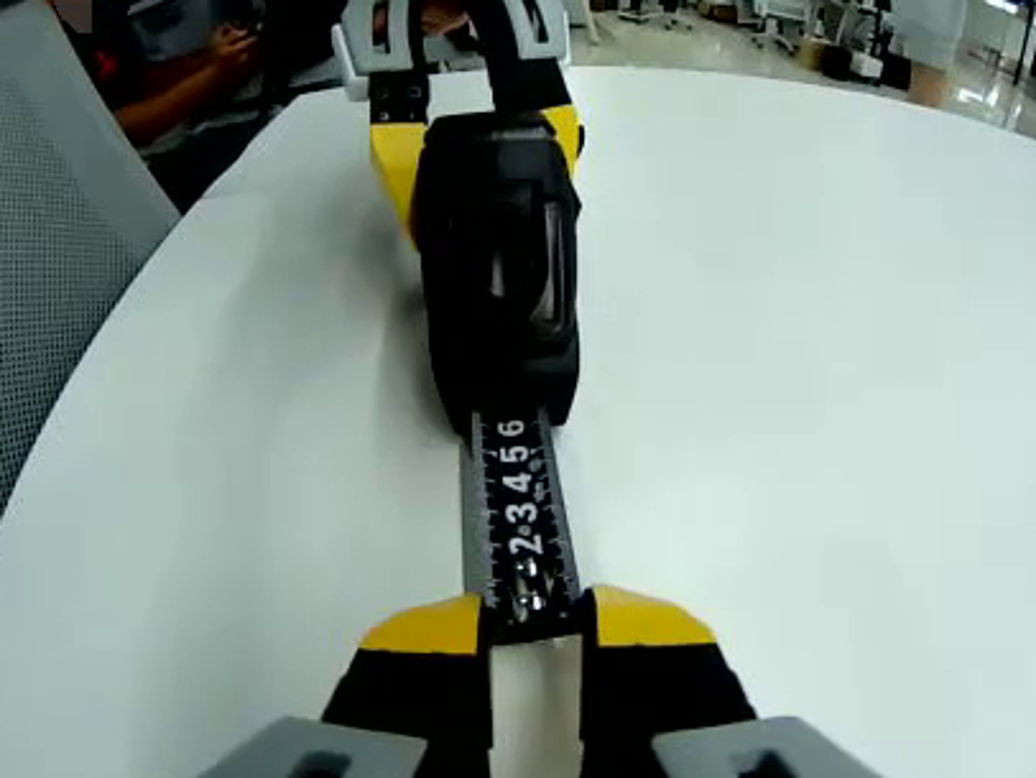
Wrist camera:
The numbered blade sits 12.8 cm from the camera.
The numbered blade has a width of 2.5 cm.
